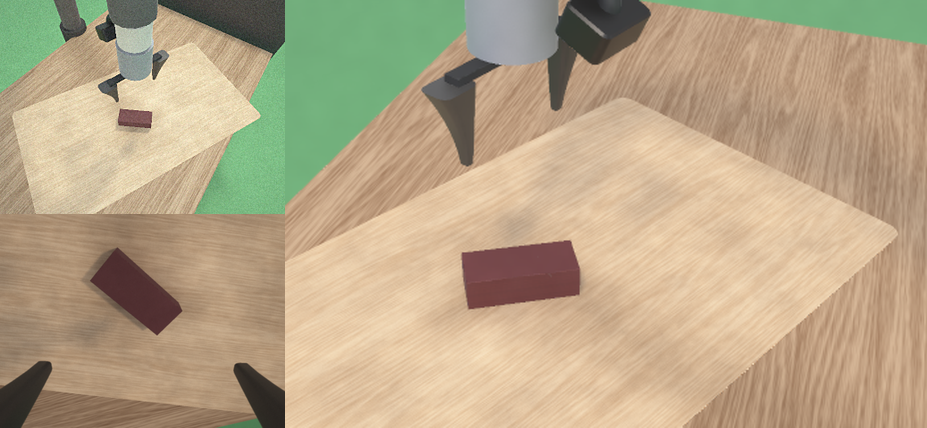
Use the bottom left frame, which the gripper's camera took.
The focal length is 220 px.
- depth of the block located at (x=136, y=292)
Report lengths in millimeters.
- 212 mm.
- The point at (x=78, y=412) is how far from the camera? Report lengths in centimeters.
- 31.1 cm.
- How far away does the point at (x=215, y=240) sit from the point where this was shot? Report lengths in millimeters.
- 219 mm.
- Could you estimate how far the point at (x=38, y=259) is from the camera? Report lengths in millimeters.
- 226 mm.
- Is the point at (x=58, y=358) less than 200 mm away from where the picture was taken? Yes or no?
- No.
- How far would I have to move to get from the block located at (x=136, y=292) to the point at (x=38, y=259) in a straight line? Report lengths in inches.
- 4.2 in.
